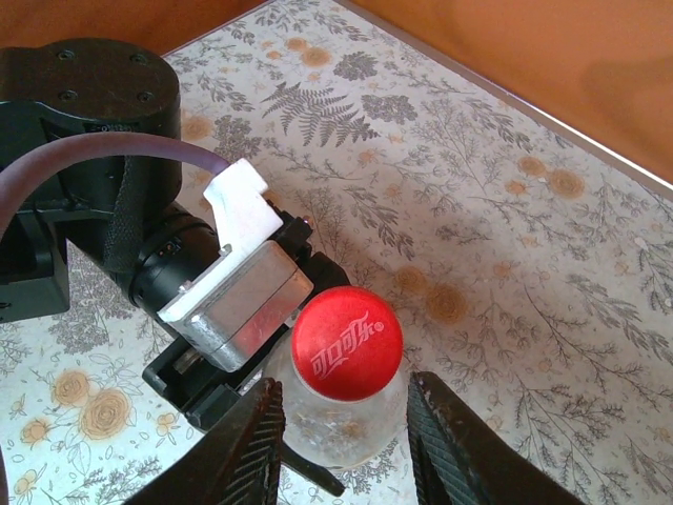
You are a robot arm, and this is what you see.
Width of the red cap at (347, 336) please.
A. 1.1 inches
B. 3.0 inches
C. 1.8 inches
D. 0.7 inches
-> A
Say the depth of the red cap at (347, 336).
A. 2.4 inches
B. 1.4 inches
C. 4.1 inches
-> C
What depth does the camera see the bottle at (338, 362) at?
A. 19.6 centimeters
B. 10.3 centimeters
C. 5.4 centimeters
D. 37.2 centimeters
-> B
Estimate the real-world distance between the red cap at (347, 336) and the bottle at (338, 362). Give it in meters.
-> 0.007 meters
